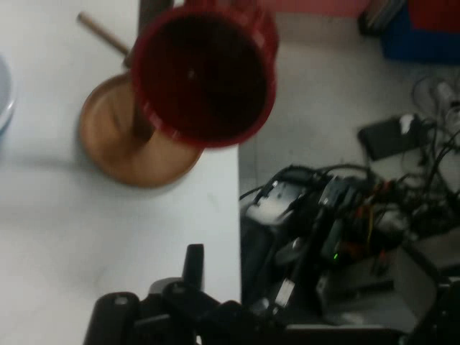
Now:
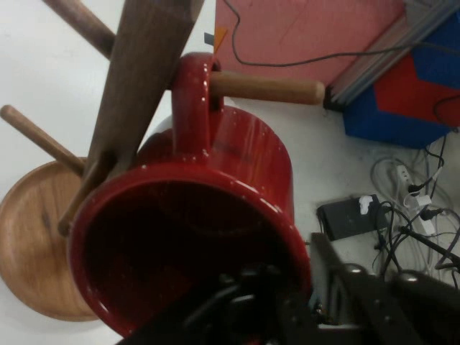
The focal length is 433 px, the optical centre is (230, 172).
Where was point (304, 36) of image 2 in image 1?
out of view
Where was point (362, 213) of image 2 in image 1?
[403, 132]
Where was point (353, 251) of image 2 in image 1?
[395, 169]
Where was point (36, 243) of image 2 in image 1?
[110, 137]
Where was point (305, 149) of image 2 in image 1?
[343, 77]
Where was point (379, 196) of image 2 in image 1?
[420, 115]
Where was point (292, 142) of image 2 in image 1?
[330, 72]
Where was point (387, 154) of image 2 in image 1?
[427, 74]
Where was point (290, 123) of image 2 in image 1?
[327, 54]
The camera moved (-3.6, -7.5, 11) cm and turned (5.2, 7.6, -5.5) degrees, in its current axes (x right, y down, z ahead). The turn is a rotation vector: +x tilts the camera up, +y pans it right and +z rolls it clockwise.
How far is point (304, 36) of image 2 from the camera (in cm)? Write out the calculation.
Match in image 1: out of view, so can't triangulate
Depth ≈ 116.9 cm
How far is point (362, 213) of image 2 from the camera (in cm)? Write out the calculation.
Match in image 1: (403, 132)
Lens distortion: small
With the camera's turn undone = (403, 132) rotated by (-5.2, -7.6, 5.5) degrees = (340, 186)
Disparity in y = 186 − 213 = -27 px
Pixels from centre = 186 − 172 = 14 px
Depth = (focal length × move down − pixels from centre × move ahead) ÷ disparity = (433 × (-7.5) − 14 × 11) ÷ (-27) = (-3247.5 − 154) ÷ (-27) = -3401.5 ÷ (-27) = 126.0 cm
